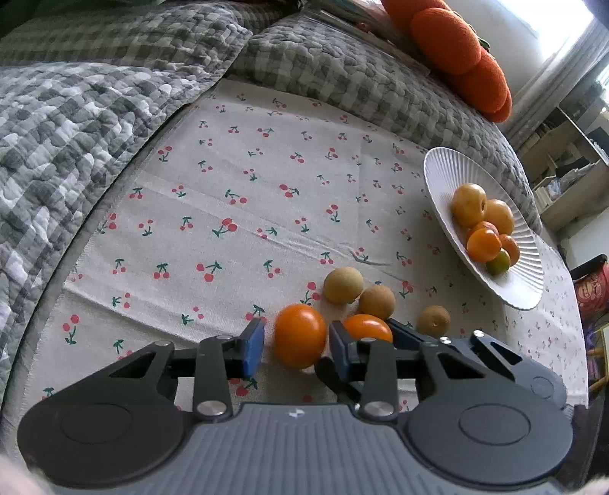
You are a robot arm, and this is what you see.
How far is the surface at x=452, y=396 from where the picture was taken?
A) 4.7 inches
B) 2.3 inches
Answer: B)
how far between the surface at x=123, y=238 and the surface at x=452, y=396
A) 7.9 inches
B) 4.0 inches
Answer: A)
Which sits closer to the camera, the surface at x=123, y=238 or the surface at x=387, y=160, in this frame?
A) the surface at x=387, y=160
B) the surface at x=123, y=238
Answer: B)
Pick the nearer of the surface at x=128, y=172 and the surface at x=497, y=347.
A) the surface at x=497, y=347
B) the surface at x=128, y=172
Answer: A)
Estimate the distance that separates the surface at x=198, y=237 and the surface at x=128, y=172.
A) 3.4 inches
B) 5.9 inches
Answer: A)
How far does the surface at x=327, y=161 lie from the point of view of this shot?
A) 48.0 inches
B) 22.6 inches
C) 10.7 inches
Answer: C)
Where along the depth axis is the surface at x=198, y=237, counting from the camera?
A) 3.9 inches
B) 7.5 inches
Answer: B)
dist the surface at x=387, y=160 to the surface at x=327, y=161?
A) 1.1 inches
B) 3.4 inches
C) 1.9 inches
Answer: B)
